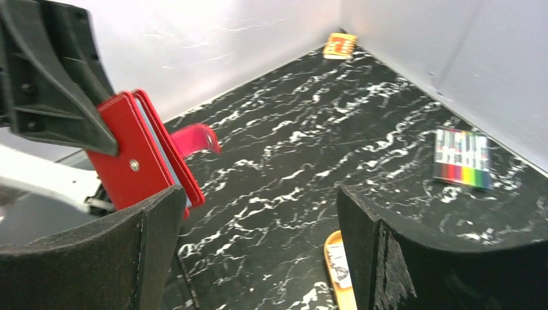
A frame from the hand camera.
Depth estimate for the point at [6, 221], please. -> The point at [6, 221] sits about 0.663 metres away.
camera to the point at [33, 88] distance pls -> It's about 0.209 metres away.
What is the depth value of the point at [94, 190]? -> 0.478 metres, roughly.
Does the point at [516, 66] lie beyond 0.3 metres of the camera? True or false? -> true
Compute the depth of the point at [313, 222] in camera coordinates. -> The camera is 0.560 metres from the point at [313, 222].
